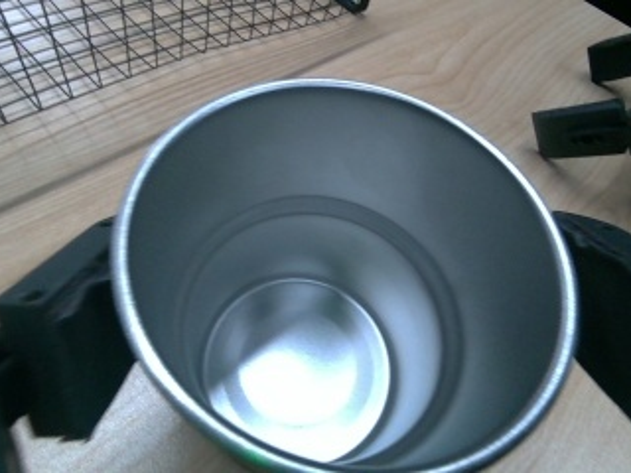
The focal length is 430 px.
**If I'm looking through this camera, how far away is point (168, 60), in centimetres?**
Approx. 21.4 centimetres.

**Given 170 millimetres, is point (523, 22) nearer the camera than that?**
Nope.

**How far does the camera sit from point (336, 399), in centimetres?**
Approx. 10.9 centimetres.

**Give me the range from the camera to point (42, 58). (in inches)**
Approx. 7.9 inches.

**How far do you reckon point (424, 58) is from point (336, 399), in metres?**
Approx. 0.212 metres.

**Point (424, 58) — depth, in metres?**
Approx. 0.250 metres.

